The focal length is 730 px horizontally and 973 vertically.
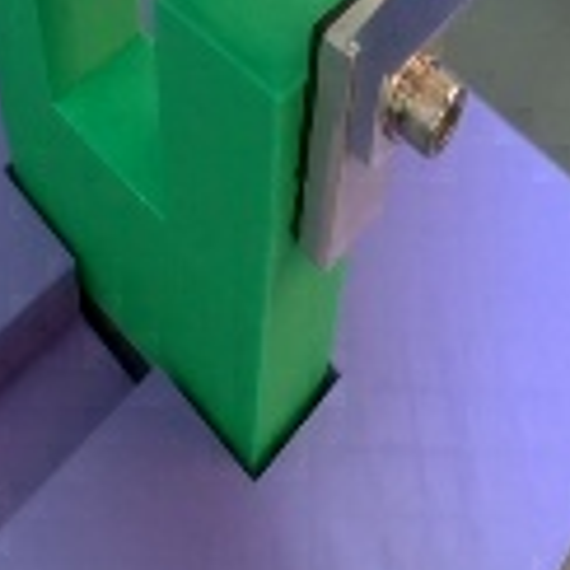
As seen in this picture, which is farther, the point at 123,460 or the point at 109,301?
the point at 109,301

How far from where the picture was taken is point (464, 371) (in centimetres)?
20.4

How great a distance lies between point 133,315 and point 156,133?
0.131 ft

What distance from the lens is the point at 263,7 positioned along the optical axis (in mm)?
124

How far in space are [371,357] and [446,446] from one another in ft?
0.086

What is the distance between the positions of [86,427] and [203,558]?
0.052 m

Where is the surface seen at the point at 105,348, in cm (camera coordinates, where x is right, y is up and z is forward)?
(-5.4, -1.4, 21.4)

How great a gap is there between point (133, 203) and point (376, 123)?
0.234 ft

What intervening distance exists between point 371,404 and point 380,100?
94 millimetres

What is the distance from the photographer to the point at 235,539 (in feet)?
0.567

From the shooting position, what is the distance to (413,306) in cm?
21.1

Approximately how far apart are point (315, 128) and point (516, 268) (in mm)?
120

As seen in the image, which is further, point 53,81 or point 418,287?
point 418,287

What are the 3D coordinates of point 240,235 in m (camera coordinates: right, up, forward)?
(-0.009, 0.007, 0.140)

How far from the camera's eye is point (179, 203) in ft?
0.493

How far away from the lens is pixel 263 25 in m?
0.122

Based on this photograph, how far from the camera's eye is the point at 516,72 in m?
0.348

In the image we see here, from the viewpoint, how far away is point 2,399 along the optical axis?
0.658 feet

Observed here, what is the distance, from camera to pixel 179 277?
16.5 centimetres

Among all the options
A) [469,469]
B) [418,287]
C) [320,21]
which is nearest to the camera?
[320,21]

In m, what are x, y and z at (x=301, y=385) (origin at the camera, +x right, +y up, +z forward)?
(0.004, -0.019, 0.184)

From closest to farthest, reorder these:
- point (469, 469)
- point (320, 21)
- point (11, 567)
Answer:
point (320, 21), point (11, 567), point (469, 469)

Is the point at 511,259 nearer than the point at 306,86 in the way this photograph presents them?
No
